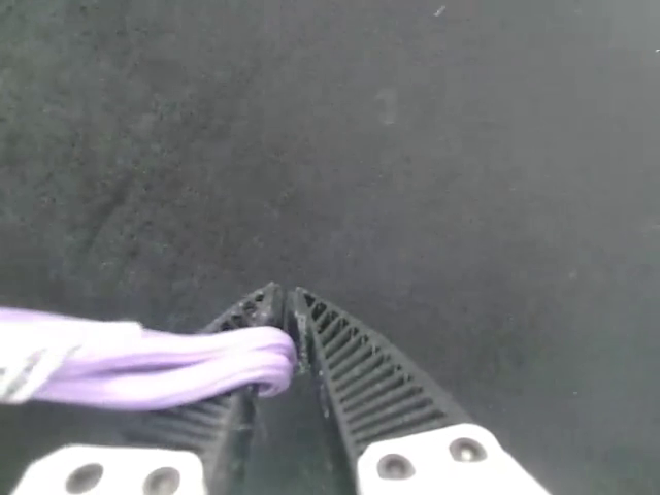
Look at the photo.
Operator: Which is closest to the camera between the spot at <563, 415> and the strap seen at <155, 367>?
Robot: the strap seen at <155, 367>
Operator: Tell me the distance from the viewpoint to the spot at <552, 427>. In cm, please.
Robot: roughly 17.9 cm
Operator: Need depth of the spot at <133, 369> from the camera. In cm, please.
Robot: roughly 9.2 cm
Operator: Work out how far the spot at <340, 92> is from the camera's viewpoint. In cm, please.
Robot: roughly 18.3 cm
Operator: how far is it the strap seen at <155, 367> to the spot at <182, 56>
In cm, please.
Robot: roughly 12.9 cm
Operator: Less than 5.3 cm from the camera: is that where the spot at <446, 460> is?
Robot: no
